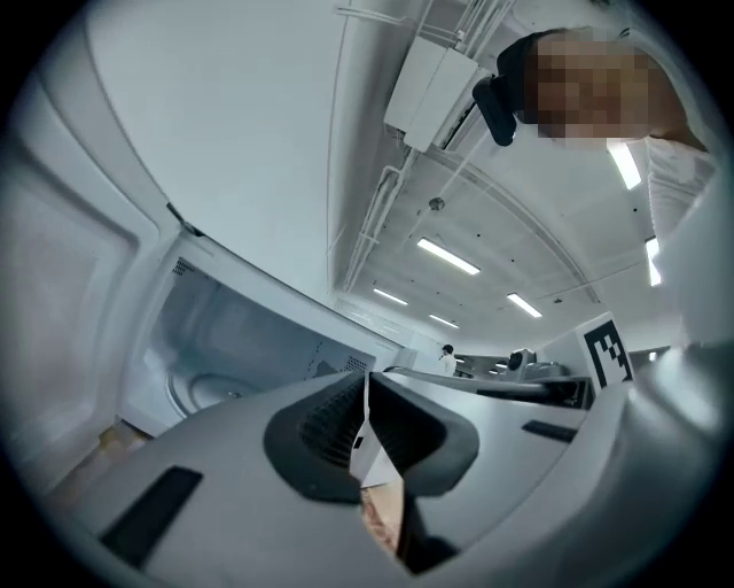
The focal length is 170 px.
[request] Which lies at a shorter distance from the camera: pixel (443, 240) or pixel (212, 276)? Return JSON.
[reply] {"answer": "pixel (212, 276)"}
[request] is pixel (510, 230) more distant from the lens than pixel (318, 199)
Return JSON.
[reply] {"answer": true}
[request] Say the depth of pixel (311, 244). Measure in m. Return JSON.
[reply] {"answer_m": 1.92}
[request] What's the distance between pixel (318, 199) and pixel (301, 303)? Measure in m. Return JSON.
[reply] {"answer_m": 1.61}
